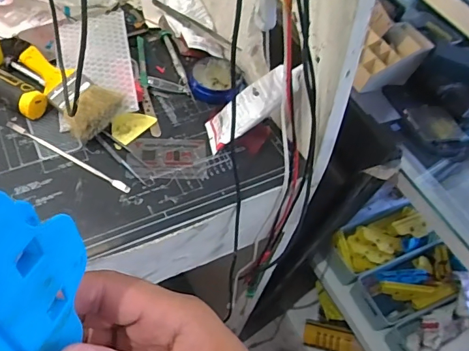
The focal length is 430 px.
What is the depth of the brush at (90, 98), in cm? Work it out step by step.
Edge pixels: (30, 45), (97, 134)
Physical size parallel to the image plane ≈ 12.6 cm
Apparent size = sqrt((97 - 30)^2 + (134 - 45)^2) = 111 px
Depth = focal length * physical size / apparent size = 430 * 12.6 / 111 = 48.8 cm
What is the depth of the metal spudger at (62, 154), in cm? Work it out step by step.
Edge pixels: (6, 123), (130, 191)
Physical size parallel to the image plane ≈ 15.0 cm
Apparent size = sqrt((130 - 6)^2 + (191 - 123)^2) = 141 px
Depth = focal length * physical size / apparent size = 430 * 15.0 / 141 = 45.7 cm
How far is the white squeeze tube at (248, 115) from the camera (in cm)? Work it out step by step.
Edge pixels: (208, 137), (303, 69)
Physical size parallel to the image plane ≈ 11.9 cm
Apparent size = sqrt((303 - 208)^2 + (137 - 69)^2) = 117 px
Depth = focal length * physical size / apparent size = 430 * 11.9 / 117 = 43.7 cm
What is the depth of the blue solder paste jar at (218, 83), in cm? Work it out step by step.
Edge pixels: (188, 80), (244, 80)
Physical size parallel to the image plane ≈ 6.8 cm
Apparent size = 244 - 188 = 56 px
Depth = focal length * physical size / apparent size = 430 * 6.8 / 56 = 52.2 cm
